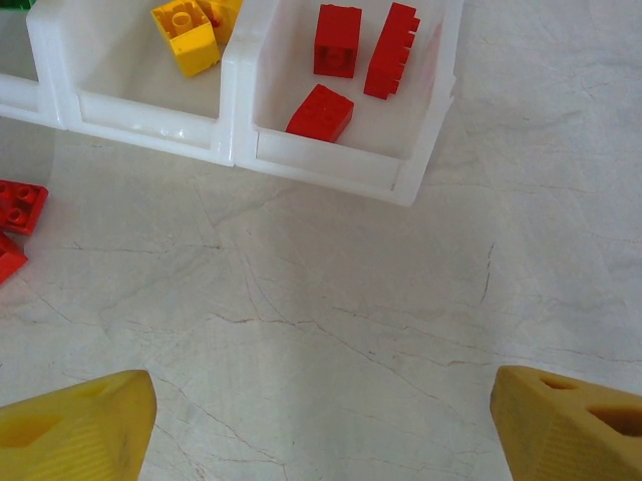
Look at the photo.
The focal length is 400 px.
How far into the scene is the red tray at x=331, y=165, counting from the camera?
Answer:
24.8 cm
alignment move for the red tray at x=331, y=165?
Answer:
0.7 cm right; 0.6 cm up
